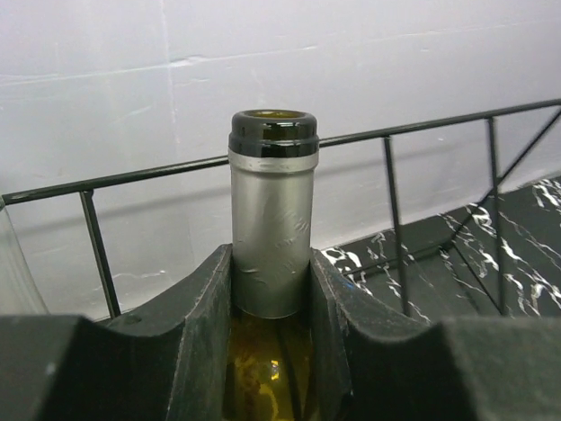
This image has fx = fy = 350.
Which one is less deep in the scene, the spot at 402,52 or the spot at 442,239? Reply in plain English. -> the spot at 402,52
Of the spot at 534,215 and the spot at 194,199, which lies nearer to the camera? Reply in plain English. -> Looks like the spot at 194,199.
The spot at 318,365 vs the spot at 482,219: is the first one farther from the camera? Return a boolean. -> False
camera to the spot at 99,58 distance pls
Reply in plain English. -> 0.170 metres from the camera.
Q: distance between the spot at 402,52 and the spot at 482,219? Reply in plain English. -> They're about 0.305 metres apart.
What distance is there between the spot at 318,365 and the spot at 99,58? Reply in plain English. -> The distance is about 0.170 metres.
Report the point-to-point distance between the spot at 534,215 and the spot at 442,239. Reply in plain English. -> Best guess: 0.154 metres.
